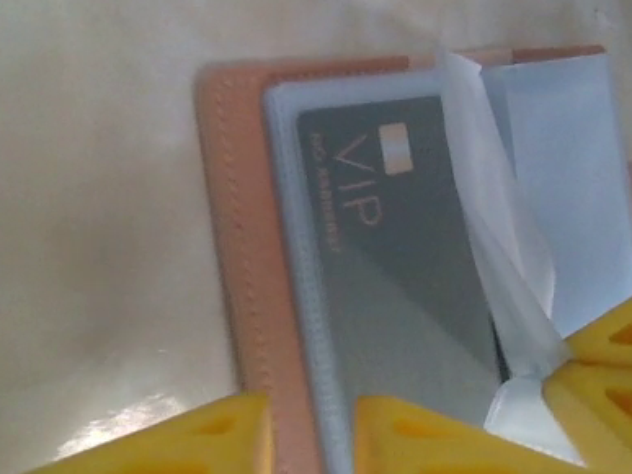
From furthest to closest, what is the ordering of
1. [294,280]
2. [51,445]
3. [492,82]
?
[492,82] → [294,280] → [51,445]

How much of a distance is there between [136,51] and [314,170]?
0.04 m

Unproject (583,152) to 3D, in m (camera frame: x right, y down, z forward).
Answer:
(0.080, -0.025, 0.191)

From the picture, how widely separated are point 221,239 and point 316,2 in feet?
0.18

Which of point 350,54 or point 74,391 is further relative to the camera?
point 350,54

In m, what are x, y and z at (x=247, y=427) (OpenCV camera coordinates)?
(-0.008, 0.023, 0.080)

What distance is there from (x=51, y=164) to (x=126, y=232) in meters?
0.02

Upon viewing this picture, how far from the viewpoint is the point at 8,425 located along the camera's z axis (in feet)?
0.34

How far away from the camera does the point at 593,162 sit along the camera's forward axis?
19.5 centimetres

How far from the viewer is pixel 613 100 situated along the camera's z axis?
20.2 cm

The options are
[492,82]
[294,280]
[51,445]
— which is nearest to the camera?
[51,445]

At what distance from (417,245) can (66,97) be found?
0.08 meters

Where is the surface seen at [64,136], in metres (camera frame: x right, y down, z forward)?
(-0.042, -0.017, 0.105)

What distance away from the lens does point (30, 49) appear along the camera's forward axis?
100mm

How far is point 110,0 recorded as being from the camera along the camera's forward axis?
4.24 inches

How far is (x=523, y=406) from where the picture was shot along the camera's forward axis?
12.8 cm

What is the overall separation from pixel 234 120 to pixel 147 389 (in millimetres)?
53

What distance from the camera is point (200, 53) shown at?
0.12m

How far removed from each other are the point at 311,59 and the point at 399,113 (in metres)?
0.02

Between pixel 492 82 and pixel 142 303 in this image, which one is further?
pixel 492 82

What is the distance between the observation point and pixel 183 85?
0.12m

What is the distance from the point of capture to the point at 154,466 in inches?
2.85
